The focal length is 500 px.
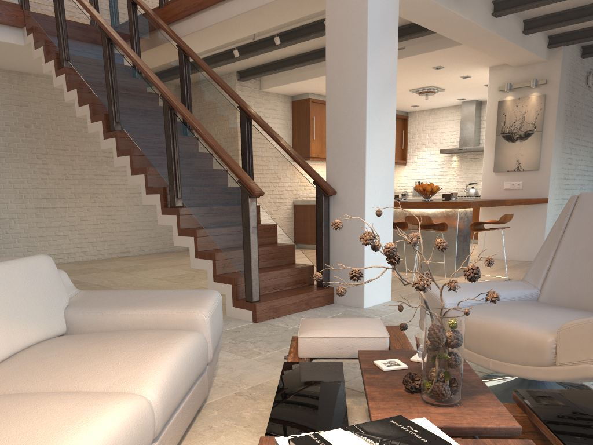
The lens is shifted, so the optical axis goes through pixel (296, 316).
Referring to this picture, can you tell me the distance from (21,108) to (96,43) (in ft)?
10.4

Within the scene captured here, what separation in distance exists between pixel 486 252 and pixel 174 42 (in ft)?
17.6

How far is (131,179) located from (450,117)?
807cm

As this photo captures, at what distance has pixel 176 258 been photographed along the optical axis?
28.7ft

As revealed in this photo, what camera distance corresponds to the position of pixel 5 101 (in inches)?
290

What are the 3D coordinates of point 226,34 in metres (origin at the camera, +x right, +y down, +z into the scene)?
(-0.82, -3.31, 5.92)

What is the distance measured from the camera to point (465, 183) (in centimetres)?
1079

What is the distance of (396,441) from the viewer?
3.73 ft

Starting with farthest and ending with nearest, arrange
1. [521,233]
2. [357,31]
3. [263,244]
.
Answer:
[521,233] > [263,244] > [357,31]

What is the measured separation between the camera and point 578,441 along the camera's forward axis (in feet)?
4.47

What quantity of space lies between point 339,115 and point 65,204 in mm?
5608

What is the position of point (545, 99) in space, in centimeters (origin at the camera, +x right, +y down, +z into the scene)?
(345, -301, 701)

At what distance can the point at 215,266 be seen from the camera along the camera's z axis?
14.3 feet

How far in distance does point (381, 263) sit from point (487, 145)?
4203mm

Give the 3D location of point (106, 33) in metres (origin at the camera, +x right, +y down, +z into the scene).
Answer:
(-1.86, -2.76, 4.93)

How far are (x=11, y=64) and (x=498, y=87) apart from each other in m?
6.92

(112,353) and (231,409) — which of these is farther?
(231,409)

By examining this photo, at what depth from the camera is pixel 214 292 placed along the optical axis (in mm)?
2683

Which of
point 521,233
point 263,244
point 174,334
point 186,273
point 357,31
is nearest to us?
point 174,334

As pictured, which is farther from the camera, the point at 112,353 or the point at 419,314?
the point at 419,314

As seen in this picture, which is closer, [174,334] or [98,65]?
[174,334]

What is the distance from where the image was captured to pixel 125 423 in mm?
1425

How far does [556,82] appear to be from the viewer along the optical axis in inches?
271
